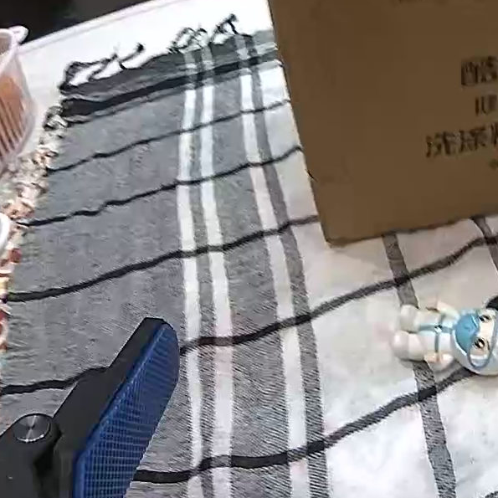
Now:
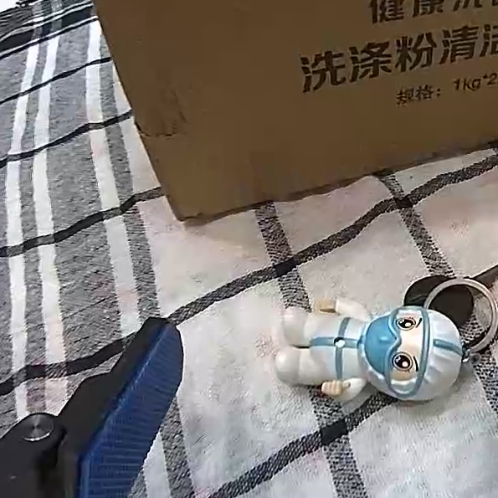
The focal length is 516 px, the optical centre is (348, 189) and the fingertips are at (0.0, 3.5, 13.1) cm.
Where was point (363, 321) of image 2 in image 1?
[455, 316]
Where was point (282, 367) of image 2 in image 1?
[396, 344]
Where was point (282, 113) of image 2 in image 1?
[409, 172]
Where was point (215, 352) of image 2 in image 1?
[347, 334]
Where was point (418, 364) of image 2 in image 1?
[489, 345]
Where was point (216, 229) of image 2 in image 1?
[353, 250]
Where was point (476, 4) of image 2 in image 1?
out of view
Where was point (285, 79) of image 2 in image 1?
[413, 149]
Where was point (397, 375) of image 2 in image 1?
[475, 352]
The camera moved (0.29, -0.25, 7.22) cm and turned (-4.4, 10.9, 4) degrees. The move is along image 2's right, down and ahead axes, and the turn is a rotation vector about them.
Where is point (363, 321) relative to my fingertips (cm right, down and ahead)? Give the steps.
In image 1: (455, 316)
Lens distortion: small
With the camera's turn undone = (455, 316) rotated by (4.4, -10.9, -4) degrees = (361, 268)
Parallax in y = 268 − 321 = -53 px
Pixels from centre = 268 − 189 = 79 px
Depth = (focal length × move down − pixels from centre × move ahead) ÷ parallax = (516 × (-0.25) − 79 × 7.22) ÷ (-53) = (-129 − 570.38) ÷ (-53) = -699.38 ÷ (-53) = 13.2 cm
Right of the camera = (x − centre x) × depth ÷ focal length = (363 − 348) × 13.2 ÷ 516 = 0.4 cm
Down from the camera = (y − centre y) × depth ÷ focal length = (321 − 189) × 13.2 ÷ 516 = 3.4 cm
Offset = (right, down, depth) − fingertips = (0.4, 3.4, 13.2) − (0.0, 3.5, 13.1) = (0.4, -0.1, 0.1) cm
Between the fingers? yes
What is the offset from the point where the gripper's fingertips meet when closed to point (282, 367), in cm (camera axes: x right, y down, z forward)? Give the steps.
In image 1: (396, 344)
Lens distortion: small
With the camera's turn undone = (396, 344) rotated by (4.4, -10.9, -4) degrees = (307, 301)
Parallax in y = 301 − 367 = -66 px
Pixels from centre = 301 − 189 = 112 px
Depth = (focal length × move down − pixels from centre × move ahead) ÷ parallax = (516 × (-0.25) − 112 × 7.22) ÷ (-66) = (-129 − 808.64) ÷ (-66) = -937.64 ÷ (-66) = 14.2 cm
Right of the camera ≈ -1.9 cm
Down from the camera ≈ 5.1 cm
Offset = (right, down, depth) − fingertips = (-1.9, 5.1, 14.2) − (0.0, 3.5, 13.1) = (-1.9, 1.6, 1.1) cm
Between the fingers? no
